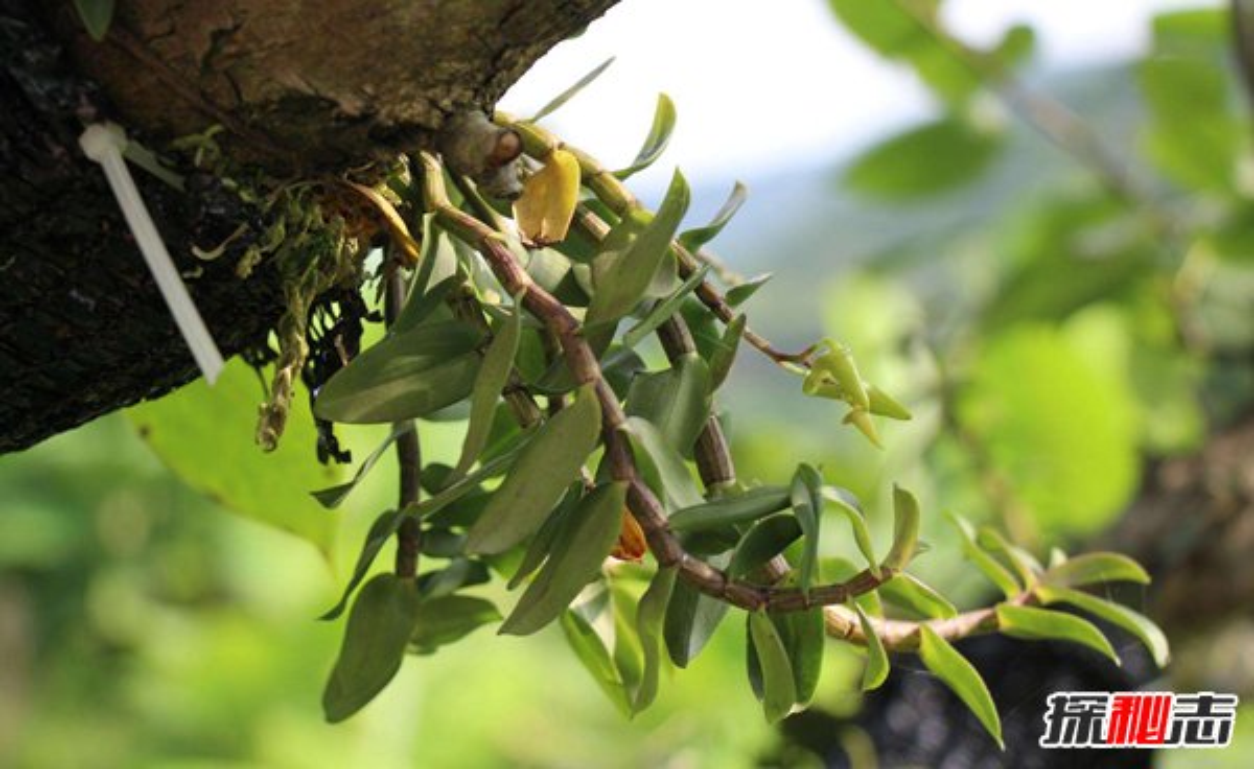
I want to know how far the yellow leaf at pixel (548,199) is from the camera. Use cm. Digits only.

42.7

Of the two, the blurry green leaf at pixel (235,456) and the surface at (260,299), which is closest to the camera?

surface at (260,299)

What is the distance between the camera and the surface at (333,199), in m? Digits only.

0.429

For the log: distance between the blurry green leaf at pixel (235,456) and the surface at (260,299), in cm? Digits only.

14.9

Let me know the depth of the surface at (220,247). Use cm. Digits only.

40.9

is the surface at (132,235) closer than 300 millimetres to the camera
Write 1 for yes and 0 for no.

0

